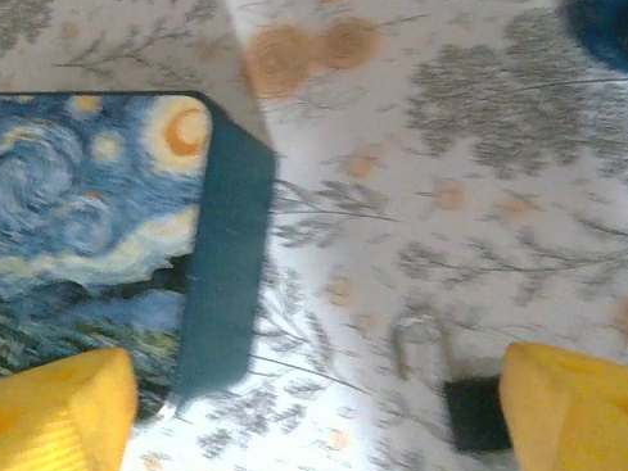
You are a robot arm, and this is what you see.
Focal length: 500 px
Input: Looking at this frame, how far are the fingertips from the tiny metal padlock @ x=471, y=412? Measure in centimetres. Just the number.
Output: 14.4
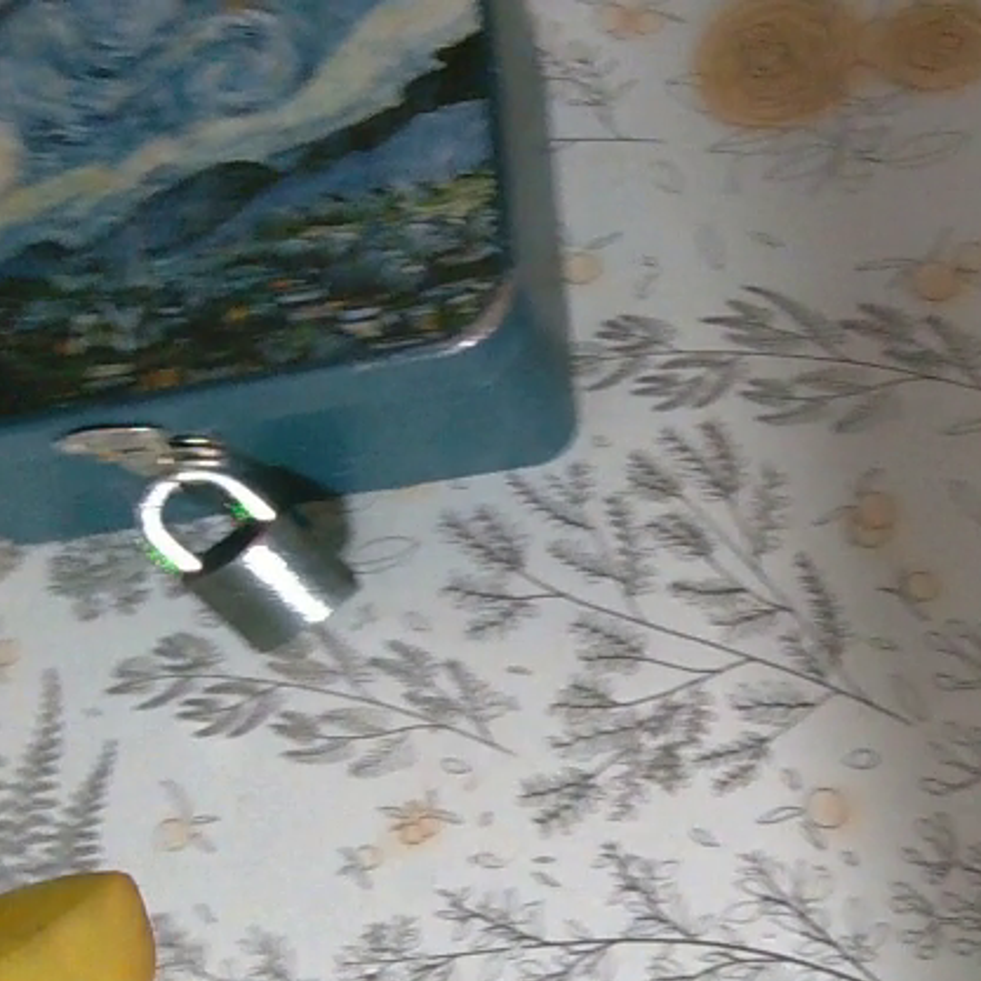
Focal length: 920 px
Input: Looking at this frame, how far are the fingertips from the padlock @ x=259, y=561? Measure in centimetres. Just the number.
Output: 14.7
